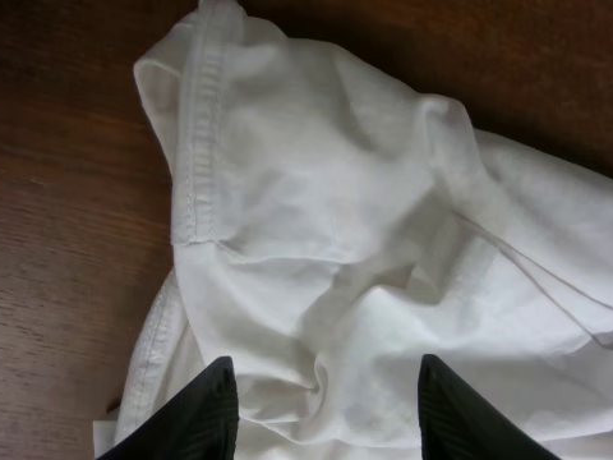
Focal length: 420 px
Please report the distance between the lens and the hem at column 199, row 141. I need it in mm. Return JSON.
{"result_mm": 132}
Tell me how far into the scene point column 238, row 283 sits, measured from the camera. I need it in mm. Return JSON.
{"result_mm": 149}
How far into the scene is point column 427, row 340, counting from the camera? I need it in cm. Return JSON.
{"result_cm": 15.7}
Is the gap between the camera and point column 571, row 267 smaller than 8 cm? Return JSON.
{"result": false}
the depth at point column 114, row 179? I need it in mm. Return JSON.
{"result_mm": 165}
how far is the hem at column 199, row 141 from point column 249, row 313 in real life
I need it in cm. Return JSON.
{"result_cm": 6.4}
